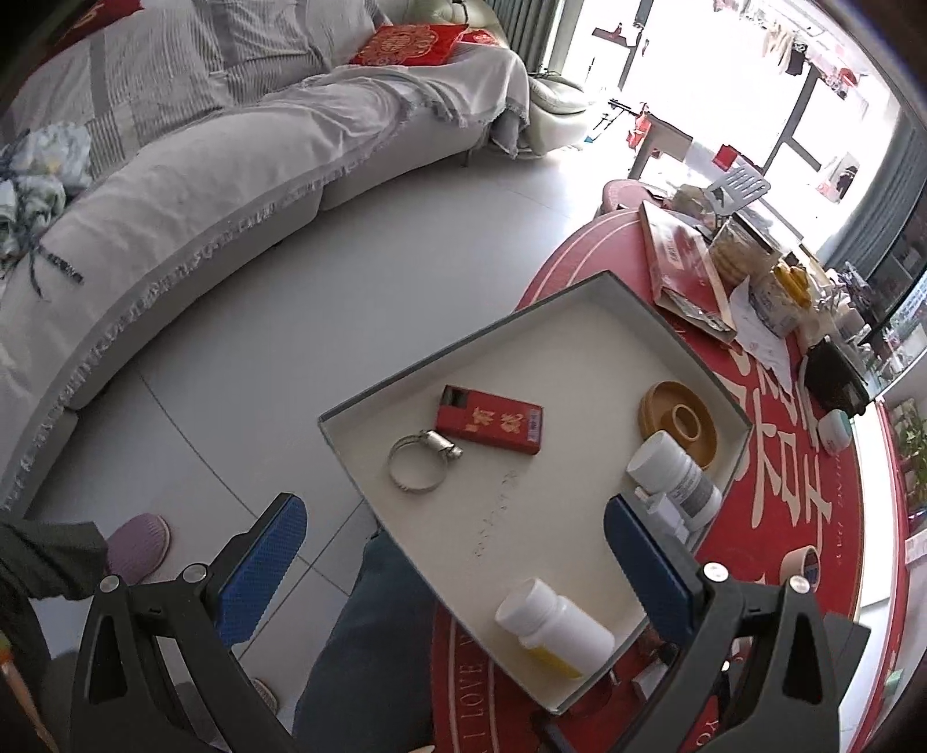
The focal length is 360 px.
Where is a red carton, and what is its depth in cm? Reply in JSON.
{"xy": [490, 420], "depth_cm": 22.5}
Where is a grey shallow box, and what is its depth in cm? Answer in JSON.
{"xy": [570, 386], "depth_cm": 26.4}
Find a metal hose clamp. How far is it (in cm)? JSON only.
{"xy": [420, 464], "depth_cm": 21.4}
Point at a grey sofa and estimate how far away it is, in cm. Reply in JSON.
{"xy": [192, 186], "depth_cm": 42.8}
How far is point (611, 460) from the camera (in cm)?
23.6
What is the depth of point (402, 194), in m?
1.186
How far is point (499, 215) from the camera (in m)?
1.218
